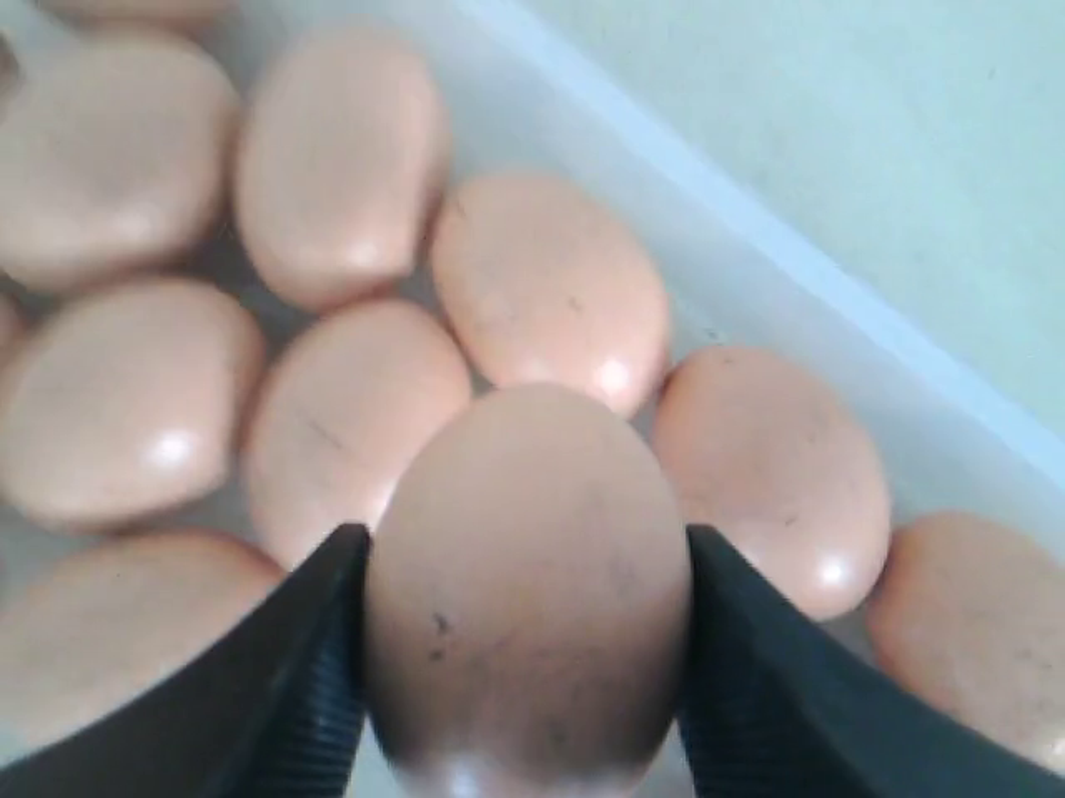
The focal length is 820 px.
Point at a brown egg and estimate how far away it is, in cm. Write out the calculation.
Pixel: (530, 572)
Edges: (366, 591), (689, 591)
Apparent span = 689 - 366 = 323 px
Actual span ≈ 3.8 cm
Distance = focal length * actual span / apparent span = 820 * 3.8 / 323 = 9.6 cm
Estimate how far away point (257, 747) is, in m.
0.068
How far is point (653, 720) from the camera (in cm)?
9.1
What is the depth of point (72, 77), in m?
0.159
